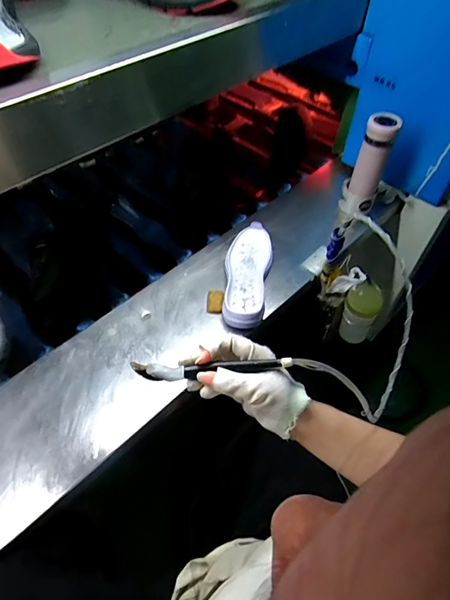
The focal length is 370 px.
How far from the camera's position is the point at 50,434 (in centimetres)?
60.9

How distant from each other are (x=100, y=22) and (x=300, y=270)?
22.98 inches

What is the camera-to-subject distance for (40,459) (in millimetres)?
585

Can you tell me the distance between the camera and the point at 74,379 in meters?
0.662

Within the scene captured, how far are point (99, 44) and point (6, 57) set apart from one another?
0.184 m

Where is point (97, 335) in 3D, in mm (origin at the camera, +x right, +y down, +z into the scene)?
(-249, 69, 721)

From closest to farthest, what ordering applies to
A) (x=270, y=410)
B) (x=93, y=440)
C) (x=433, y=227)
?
(x=270, y=410) < (x=93, y=440) < (x=433, y=227)

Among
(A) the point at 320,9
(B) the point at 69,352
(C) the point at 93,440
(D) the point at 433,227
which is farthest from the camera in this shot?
(D) the point at 433,227

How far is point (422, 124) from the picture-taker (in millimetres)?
854

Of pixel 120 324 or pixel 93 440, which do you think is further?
pixel 120 324

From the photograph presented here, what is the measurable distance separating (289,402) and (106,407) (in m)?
0.383

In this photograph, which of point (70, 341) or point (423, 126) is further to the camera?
point (423, 126)

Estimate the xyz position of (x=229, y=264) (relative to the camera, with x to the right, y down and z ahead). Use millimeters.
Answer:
(10, -78, 811)

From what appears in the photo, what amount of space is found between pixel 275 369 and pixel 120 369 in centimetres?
38.6

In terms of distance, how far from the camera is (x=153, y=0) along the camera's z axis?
0.628 metres

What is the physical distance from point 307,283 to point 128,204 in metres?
0.542

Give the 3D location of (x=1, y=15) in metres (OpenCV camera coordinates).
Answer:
(-0.321, -0.407, 0.532)

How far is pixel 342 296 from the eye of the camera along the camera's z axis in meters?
0.847

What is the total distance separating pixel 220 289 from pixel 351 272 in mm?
307

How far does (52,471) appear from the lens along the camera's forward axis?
57.5 centimetres

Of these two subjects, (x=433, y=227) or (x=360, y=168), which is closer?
(x=360, y=168)

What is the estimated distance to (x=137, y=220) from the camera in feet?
3.271

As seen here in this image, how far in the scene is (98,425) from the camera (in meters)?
0.616
